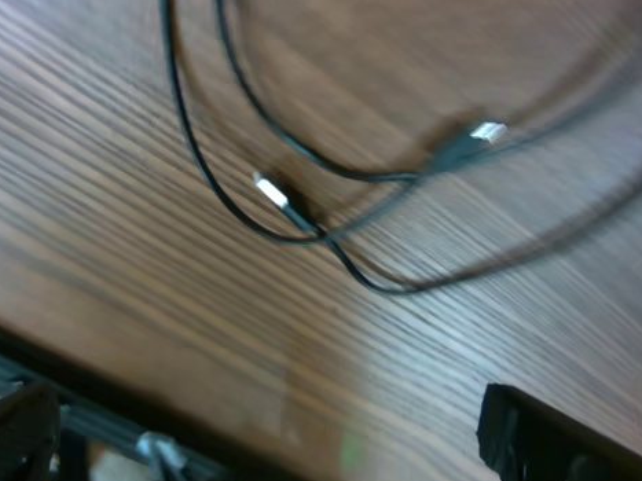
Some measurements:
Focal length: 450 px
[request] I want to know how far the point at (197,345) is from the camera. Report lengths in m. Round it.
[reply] approx. 0.26 m
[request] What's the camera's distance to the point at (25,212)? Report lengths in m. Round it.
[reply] approx. 0.22 m
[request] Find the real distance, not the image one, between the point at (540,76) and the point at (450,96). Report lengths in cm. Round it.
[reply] approx. 3 cm
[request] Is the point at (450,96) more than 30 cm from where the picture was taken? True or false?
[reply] false
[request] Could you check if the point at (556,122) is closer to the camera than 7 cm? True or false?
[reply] false
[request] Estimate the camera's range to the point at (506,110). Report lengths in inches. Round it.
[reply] approx. 6 in
